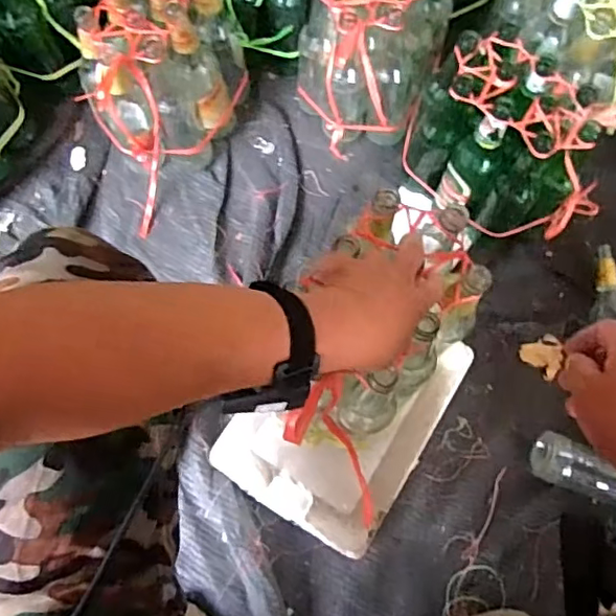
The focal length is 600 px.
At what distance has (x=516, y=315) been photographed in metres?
0.980

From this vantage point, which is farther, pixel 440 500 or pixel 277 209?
pixel 277 209

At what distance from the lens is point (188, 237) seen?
1.006 meters

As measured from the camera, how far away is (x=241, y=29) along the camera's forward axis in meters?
0.986

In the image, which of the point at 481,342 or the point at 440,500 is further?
the point at 481,342

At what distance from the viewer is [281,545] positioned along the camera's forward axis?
0.861 metres

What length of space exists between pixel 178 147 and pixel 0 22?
12.05 inches

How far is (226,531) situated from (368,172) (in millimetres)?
631

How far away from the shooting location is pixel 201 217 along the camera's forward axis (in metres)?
1.013

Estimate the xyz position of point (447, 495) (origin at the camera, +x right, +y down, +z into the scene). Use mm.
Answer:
(205, 275, 895)

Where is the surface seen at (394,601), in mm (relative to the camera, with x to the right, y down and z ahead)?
(121, 410, 854)

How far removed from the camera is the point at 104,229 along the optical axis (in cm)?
99.2

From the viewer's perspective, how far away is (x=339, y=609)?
840mm

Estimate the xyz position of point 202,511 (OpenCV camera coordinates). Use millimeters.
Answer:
(-150, 289, 865)

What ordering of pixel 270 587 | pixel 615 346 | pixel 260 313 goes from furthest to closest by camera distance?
pixel 270 587, pixel 615 346, pixel 260 313

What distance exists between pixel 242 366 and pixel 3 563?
7.73 inches

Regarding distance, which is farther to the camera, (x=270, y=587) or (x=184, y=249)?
(x=184, y=249)

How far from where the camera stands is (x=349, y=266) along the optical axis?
0.504 metres

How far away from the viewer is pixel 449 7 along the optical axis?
942 millimetres

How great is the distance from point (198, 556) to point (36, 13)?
2.734 feet

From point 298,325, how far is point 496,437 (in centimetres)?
62.2

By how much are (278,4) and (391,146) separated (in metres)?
0.300

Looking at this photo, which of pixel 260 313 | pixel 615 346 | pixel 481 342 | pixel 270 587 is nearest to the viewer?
pixel 260 313
